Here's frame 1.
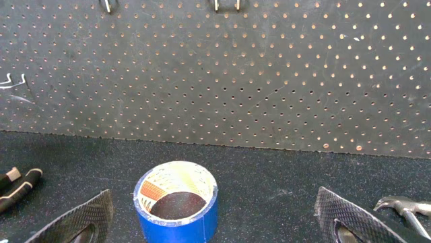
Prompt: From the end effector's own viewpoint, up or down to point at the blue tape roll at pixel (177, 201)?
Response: To face the blue tape roll at pixel (177, 201) head-on, the arm should shift in its camera frame down.

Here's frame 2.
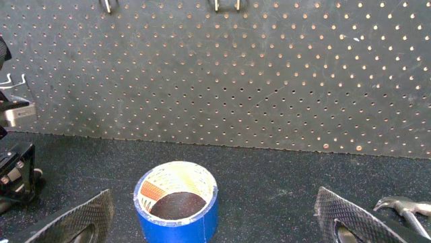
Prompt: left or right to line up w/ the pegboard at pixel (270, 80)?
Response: To bring the tool in line with the pegboard at pixel (270, 80), nudge it right.

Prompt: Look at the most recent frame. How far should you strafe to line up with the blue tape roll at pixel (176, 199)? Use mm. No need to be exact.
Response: Relative to the jaws, the side-to-side position of the blue tape roll at pixel (176, 199) is 52 millimeters to the left.

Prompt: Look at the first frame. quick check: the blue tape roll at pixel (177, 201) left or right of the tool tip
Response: To bring the tool in line with the blue tape roll at pixel (177, 201), nudge it left.

